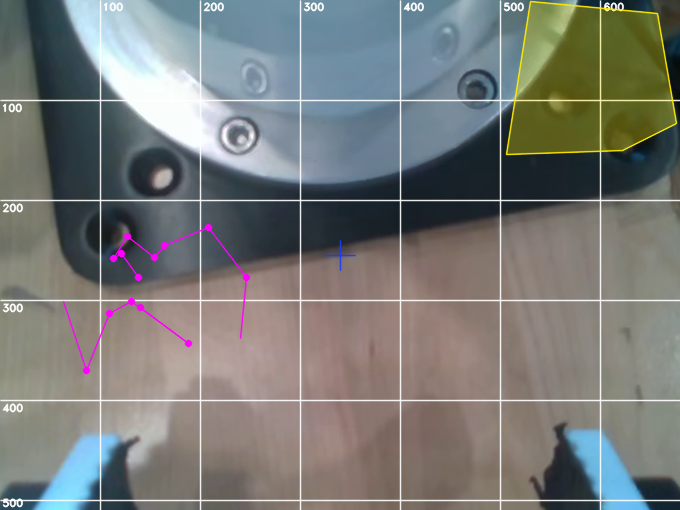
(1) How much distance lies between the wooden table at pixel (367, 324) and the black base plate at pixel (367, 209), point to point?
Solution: 2.9 centimeters
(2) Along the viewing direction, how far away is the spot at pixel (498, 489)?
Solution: 16.7 centimeters
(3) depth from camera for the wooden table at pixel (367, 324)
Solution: 17.2 centimeters
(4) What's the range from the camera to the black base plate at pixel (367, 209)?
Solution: 15.9 centimeters
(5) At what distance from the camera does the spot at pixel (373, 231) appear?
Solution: 16.9 centimeters
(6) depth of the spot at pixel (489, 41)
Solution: 12.2 centimeters
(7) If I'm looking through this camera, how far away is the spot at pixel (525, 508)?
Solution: 16.6 centimeters
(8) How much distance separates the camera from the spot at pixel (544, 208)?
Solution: 17.1 centimeters
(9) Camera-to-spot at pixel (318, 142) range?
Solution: 15.4 centimeters
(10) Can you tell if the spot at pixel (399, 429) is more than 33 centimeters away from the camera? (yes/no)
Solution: No
